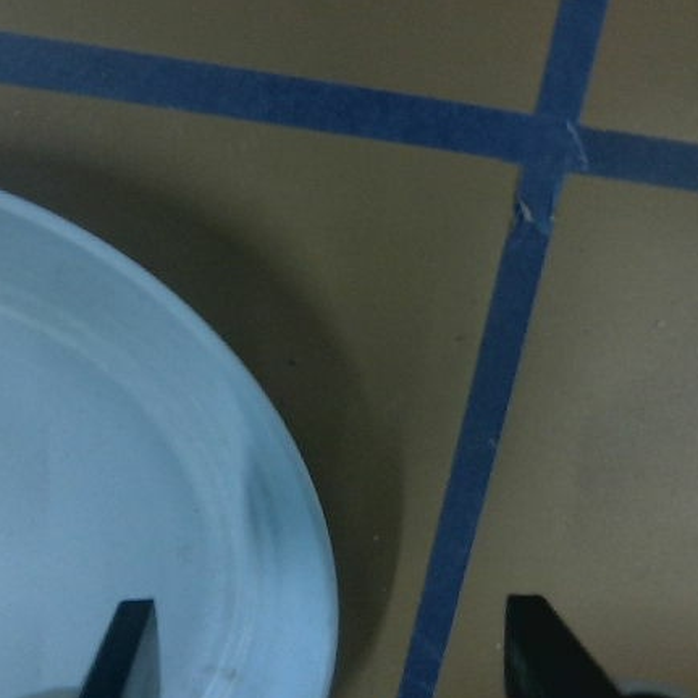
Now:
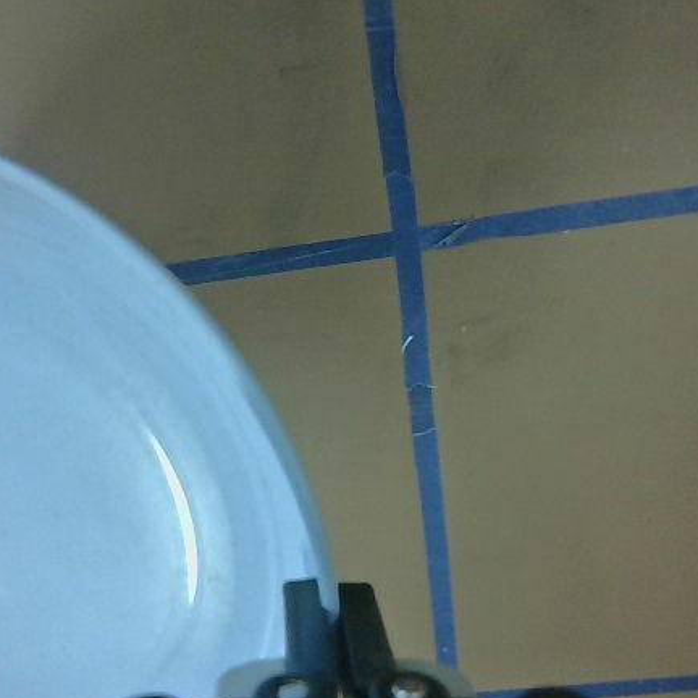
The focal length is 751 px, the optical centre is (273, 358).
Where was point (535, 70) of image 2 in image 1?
out of view
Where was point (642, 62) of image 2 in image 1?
out of view
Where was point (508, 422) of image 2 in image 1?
out of view
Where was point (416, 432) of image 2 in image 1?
out of view
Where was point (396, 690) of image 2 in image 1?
on the gripper
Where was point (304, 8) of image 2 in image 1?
out of view
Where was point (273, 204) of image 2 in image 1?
out of view
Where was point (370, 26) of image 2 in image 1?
out of view
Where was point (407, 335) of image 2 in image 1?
out of view
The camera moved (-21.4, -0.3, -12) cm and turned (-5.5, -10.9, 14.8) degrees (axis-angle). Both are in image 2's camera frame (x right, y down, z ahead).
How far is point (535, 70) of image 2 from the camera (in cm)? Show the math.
Same point in image 1: out of view, so can't triangulate
Depth ≈ 26.5 cm
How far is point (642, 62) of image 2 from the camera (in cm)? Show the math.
Same point in image 1: out of view, so can't triangulate
Depth ≈ 26.2 cm
